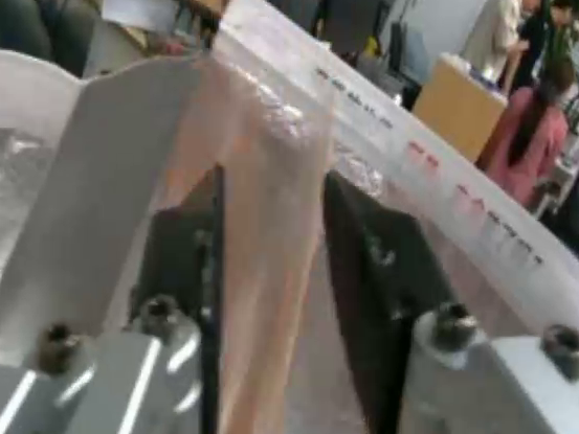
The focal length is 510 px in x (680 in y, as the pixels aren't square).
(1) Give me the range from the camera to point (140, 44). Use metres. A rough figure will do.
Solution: 1.2 meters.
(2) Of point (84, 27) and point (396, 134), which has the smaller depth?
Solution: Point (396, 134).
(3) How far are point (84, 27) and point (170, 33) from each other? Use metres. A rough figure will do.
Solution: 0.5 meters.
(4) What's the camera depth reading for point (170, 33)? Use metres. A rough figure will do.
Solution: 1.3 meters.
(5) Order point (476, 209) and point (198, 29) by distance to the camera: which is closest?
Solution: Point (476, 209).
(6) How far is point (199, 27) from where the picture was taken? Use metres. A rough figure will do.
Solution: 1.3 meters.
